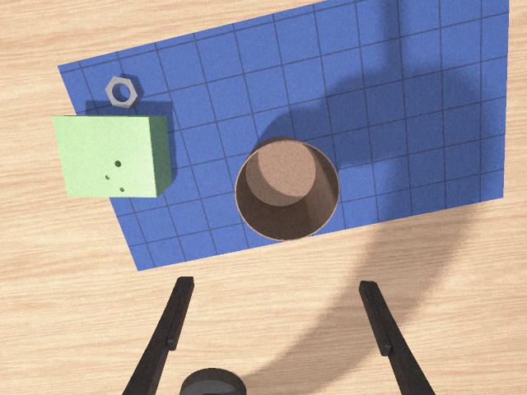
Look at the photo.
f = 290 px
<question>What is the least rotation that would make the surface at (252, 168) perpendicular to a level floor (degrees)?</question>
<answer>about 90 deg</answer>
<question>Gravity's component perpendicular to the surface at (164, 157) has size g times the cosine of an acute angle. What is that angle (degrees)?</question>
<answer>about 90 deg</answer>
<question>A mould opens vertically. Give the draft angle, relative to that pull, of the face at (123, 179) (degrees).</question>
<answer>about 90 deg</answer>
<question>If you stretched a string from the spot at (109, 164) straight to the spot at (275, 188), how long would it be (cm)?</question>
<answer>about 15.7 cm</answer>
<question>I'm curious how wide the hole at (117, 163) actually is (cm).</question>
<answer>about 0.6 cm</answer>
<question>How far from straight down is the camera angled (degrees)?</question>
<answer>about 17 deg</answer>
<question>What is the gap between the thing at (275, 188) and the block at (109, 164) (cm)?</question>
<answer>about 7.4 cm</answer>
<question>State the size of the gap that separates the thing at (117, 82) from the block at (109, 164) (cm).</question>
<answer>about 0.6 cm</answer>
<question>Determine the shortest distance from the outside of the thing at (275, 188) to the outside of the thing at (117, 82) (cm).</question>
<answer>about 11.6 cm</answer>
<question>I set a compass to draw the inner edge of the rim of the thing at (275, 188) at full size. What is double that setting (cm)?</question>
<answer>about 8.1 cm</answer>
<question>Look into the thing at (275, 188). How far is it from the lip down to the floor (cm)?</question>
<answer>about 7.6 cm</answer>
